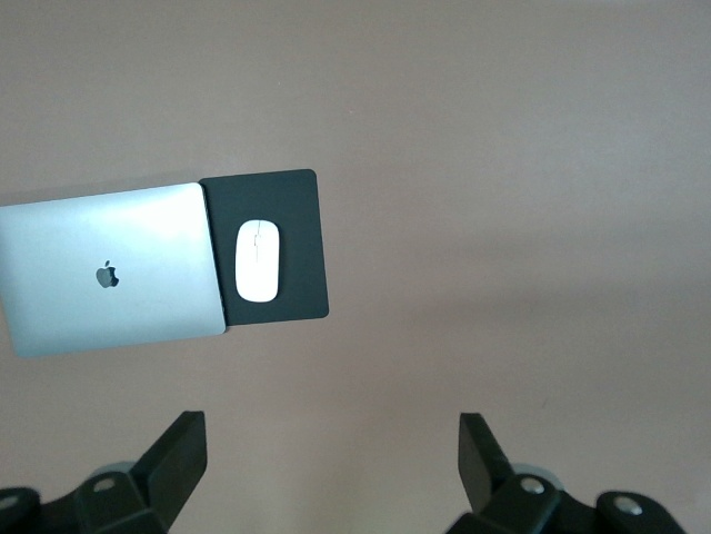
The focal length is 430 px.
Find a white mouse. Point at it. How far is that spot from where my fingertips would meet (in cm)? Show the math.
Where the fingertips would meet: at (331, 434), depth ≈ 16.4 cm
White mouse: at (258, 236), depth ≈ 57.9 cm
Forward = object depth − fingertip depth = 57.9 − 16.4 = 41.5 cm
Right of the fingertips ≈ -12.5 cm
Down from the fingertips ≈ -11.0 cm
Straight-line distance = √(forward² + right² + down²) = √(41.5² + (-12.5)² + (-11.0)²) = 44.7 cm
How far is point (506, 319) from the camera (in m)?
0.62
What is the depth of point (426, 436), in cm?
64.4
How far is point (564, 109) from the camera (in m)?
0.58
